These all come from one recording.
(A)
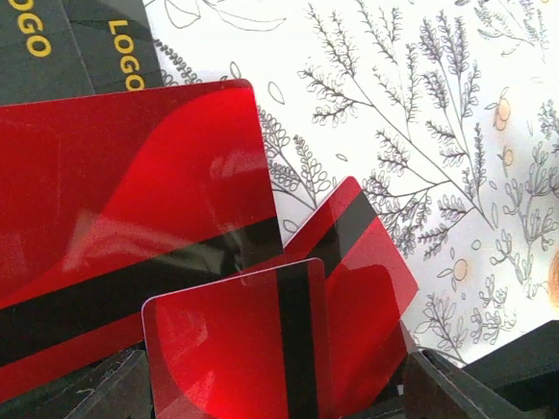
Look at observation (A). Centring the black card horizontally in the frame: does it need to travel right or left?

Right

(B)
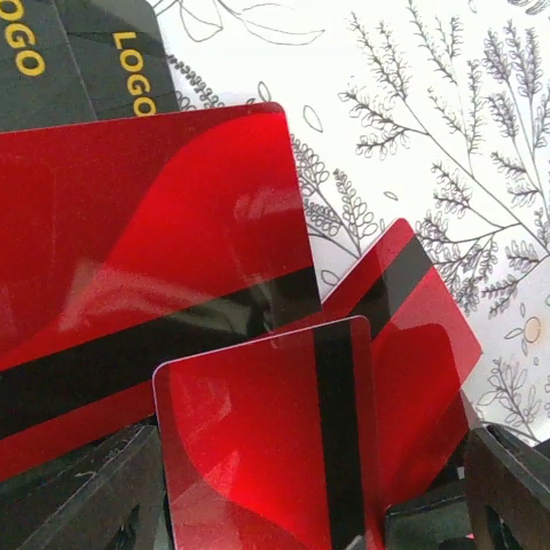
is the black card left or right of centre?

Left

